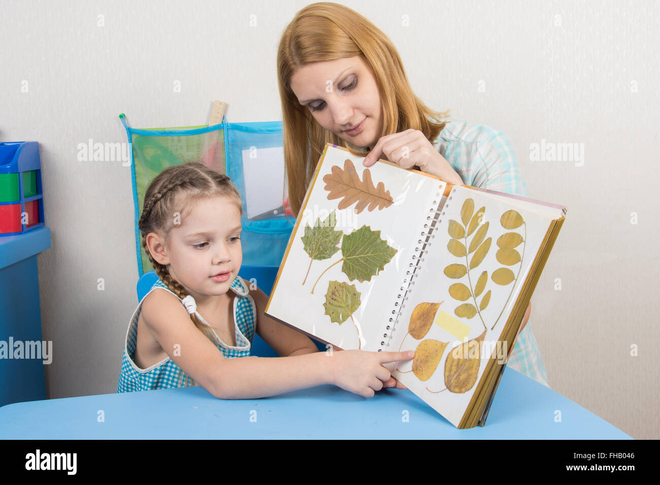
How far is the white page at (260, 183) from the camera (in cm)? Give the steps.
Edges: (252, 146), (257, 219)
Physical span ~ 18.7 cm
Span in pixels = sqrt((257 - 252)**2 + (219 - 146)**2) = 73 px
Focal length ~ 540 px
Depth = focal length * physical span / span in pixels = 540 * 18.7 / 73 = 138.3 cm
